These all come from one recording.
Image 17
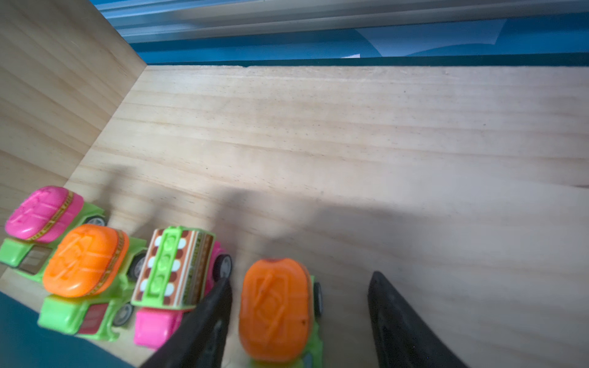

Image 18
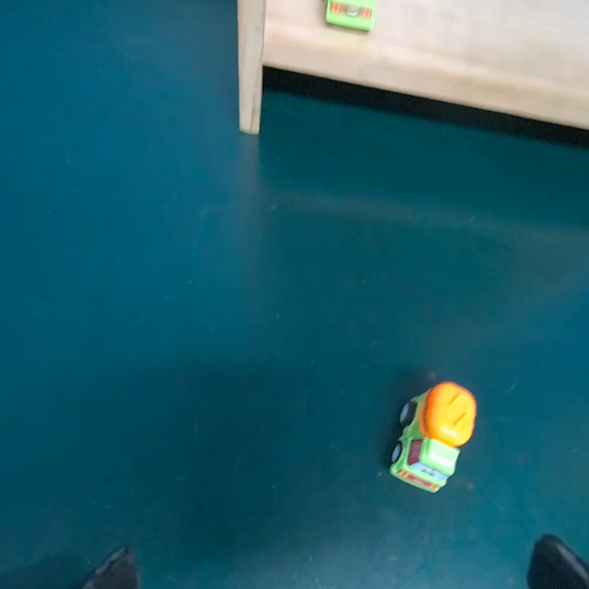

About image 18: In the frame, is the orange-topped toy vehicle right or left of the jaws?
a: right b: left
a
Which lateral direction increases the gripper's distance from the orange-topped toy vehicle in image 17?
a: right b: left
a
